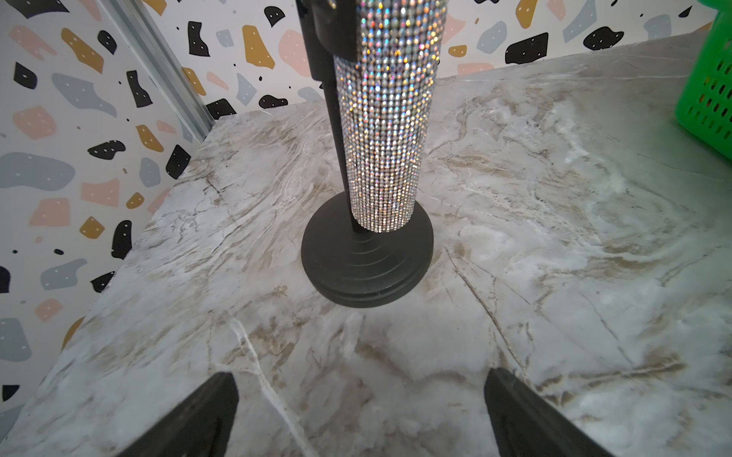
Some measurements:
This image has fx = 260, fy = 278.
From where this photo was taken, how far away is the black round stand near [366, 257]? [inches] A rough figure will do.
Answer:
The black round stand near [366, 257] sits 7 in from the camera.
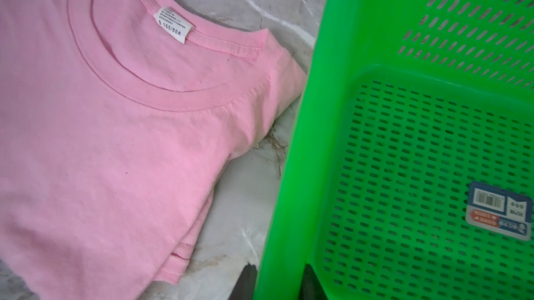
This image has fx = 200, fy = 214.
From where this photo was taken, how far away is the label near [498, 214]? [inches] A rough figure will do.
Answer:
The label near [498, 214] sits 7 in from the camera.
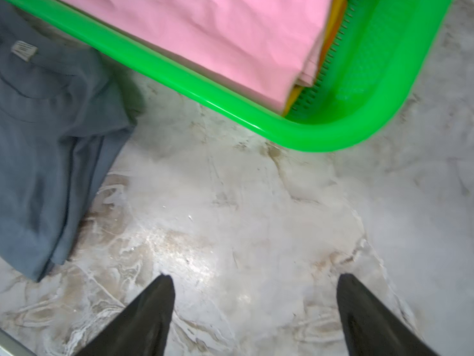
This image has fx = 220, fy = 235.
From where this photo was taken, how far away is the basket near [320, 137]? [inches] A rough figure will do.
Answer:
The basket near [320, 137] sits 6 in from the camera.
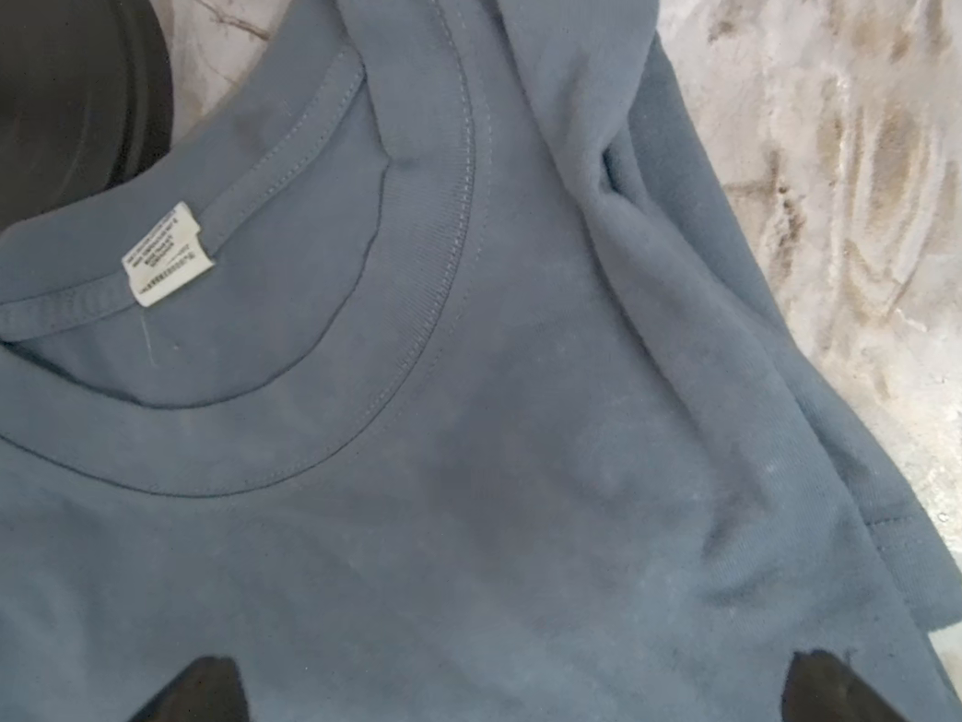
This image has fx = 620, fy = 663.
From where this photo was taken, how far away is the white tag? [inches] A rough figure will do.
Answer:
The white tag sits 7 in from the camera.
